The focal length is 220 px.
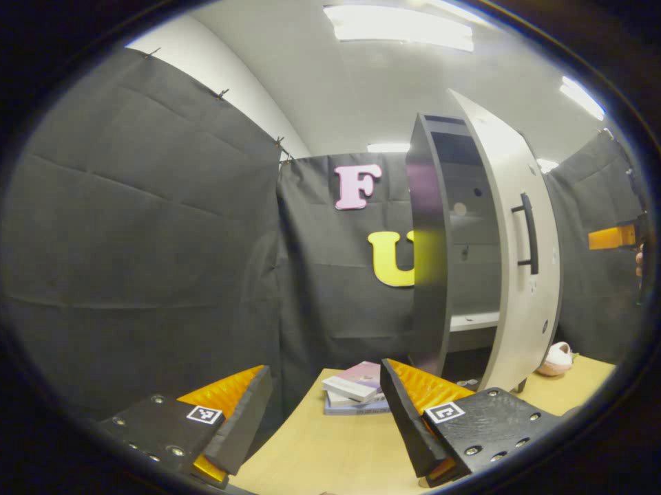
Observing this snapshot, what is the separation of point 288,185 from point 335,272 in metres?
0.64

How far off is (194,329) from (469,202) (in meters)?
1.09

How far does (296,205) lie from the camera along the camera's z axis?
1.20m

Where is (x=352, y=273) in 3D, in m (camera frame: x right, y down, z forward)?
(0.106, 0.145, 1.053)

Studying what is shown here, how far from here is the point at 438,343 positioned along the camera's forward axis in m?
0.41

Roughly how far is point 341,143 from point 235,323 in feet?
9.76

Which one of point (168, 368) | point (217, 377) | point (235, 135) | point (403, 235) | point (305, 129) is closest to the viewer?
point (168, 368)

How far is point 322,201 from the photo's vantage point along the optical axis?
1216mm

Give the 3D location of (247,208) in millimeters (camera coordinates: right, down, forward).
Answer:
(-381, -205, 949)

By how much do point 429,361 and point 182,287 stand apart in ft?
2.44

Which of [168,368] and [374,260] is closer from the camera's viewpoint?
[168,368]

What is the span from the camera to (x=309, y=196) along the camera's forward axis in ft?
4.06

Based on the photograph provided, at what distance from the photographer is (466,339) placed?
579mm

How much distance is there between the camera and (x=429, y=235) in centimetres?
53.9

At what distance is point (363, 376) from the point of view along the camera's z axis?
57.4 cm

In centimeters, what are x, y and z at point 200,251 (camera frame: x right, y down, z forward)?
(-44.4, 1.4, 65.7)

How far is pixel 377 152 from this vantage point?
4.147 feet

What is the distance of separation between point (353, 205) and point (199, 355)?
109.3cm

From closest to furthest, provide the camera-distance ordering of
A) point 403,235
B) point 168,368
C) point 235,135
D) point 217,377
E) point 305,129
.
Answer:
point 168,368 < point 217,377 < point 235,135 < point 403,235 < point 305,129

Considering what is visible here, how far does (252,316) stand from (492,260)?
99.7 cm

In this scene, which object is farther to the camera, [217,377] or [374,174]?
[374,174]

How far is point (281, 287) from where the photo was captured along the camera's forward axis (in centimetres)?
107.3

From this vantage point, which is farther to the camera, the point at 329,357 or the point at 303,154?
the point at 303,154
